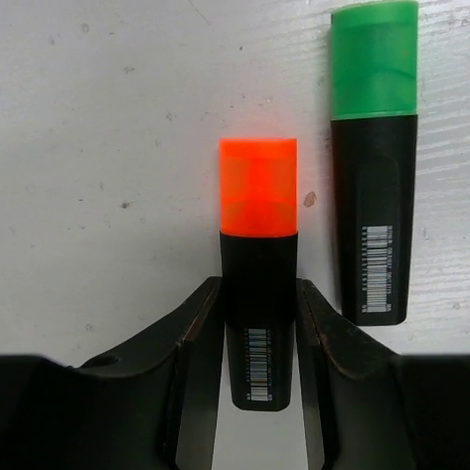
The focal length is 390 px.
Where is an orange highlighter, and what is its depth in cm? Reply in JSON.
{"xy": [258, 168], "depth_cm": 12.4}
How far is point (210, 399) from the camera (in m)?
0.097
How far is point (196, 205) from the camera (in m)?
0.146
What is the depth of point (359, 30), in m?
0.115
